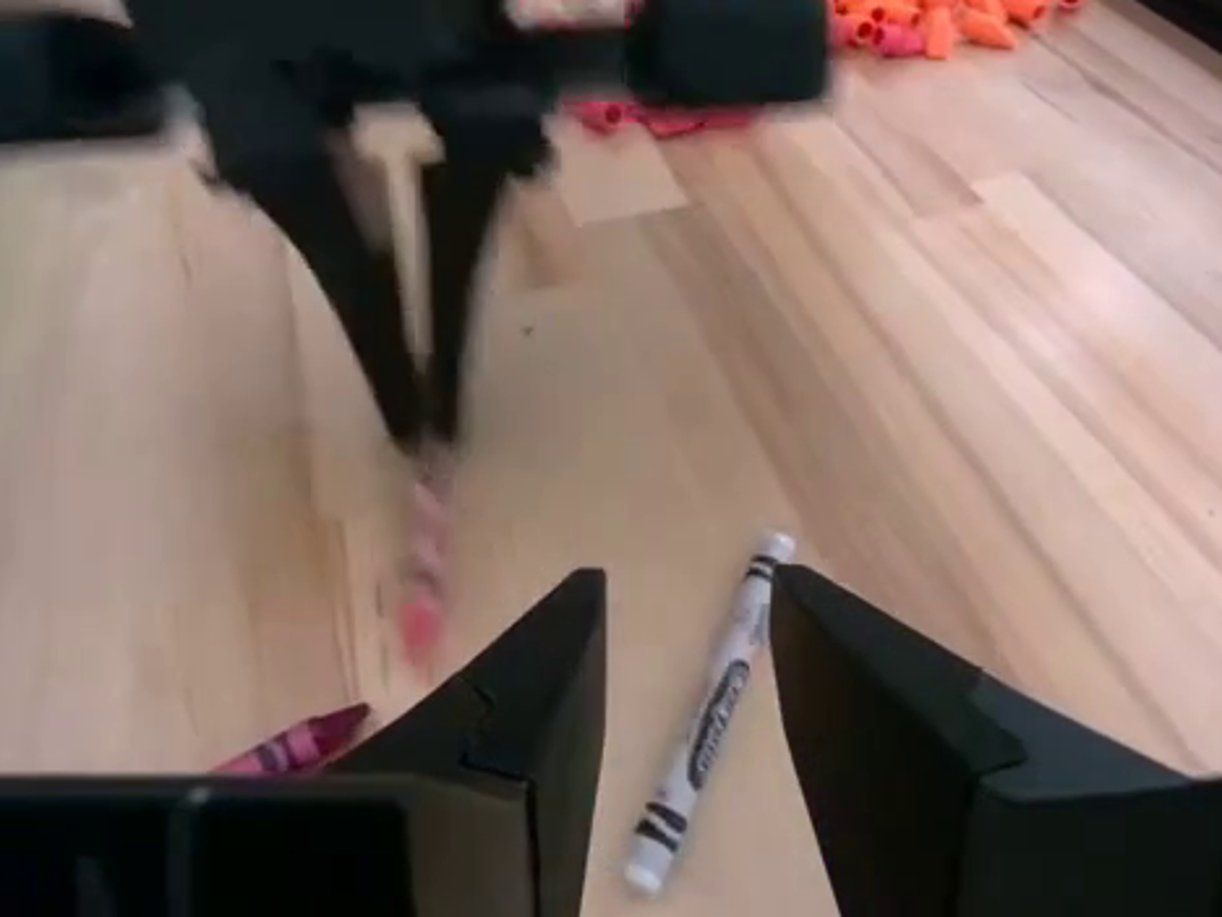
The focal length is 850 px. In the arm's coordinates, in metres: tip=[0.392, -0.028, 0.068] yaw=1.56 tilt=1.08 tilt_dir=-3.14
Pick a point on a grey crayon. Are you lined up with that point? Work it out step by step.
Grey crayon: pixel (708, 722)
Where the gripper would land if lowered straight down: (676, 798)
Offset right in the image ≈ 0.008 m
Offset up in the image ≈ 0.016 m
Image right, in the arm's axes = (cos(yaw), sin(yaw)) = (cos(1.56), sin(1.56)) = (0.011, 1.000)
Image up, in the arm's axes = (-sin(yaw), cos(yaw)) = (-1.000, 0.011)
Move = offset right · image right + offset up · image up = 0.008 · (0.011, 1.000) + 0.016 · (-1.000, 0.011) = (-0.016, 0.008) m
Target = tip + move = (0.392, -0.028) + (-0.016, 0.008) = (0.376, -0.020) m
Length of the move = √((-0.016)² + 0.008²) = 0.018 m
Lined up (within 0.02 m)? 0.018 < 0.02, so yes
